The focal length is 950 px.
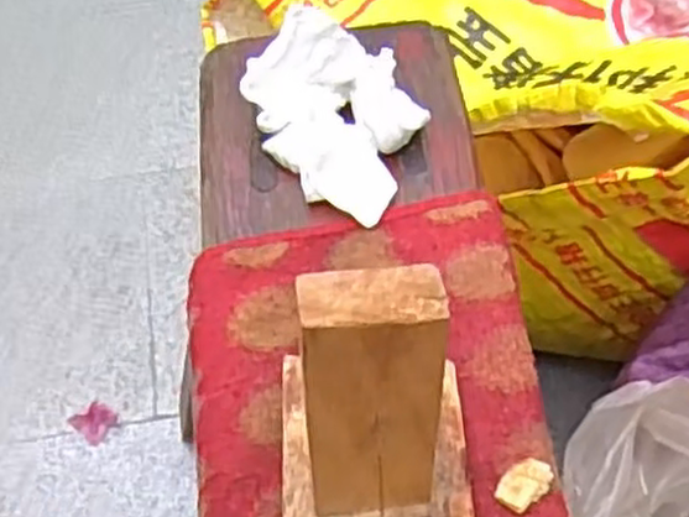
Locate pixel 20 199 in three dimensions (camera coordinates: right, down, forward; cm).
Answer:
(-36.1, -6.6, 106.4)

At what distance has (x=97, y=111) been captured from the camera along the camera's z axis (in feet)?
3.693

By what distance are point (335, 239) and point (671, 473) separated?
0.196m

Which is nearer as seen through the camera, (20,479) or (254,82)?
(254,82)

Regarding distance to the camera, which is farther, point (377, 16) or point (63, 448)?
point (63, 448)

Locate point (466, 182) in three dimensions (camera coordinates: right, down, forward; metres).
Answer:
(0.062, -0.038, 0.479)

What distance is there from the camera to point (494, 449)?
392 millimetres

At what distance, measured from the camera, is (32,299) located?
0.973m

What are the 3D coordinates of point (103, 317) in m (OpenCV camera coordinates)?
(-0.241, 0.058, 0.958)

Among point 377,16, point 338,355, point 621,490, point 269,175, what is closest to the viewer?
point 338,355

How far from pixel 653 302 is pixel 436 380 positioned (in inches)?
18.46

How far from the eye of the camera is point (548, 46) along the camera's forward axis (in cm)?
72.1

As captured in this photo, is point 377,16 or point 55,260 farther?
point 55,260

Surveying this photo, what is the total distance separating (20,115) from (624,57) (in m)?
0.748

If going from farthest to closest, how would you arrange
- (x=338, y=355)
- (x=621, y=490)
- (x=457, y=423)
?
(x=621, y=490)
(x=457, y=423)
(x=338, y=355)

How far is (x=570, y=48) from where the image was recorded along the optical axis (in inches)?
28.25

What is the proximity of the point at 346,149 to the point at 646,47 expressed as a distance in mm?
294

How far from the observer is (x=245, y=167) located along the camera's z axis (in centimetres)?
49.0

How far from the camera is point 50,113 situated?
44.49 inches

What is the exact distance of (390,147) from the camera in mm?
474

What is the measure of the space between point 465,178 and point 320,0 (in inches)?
12.24

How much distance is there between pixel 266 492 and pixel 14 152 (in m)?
0.828

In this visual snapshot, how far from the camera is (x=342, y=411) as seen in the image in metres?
0.304
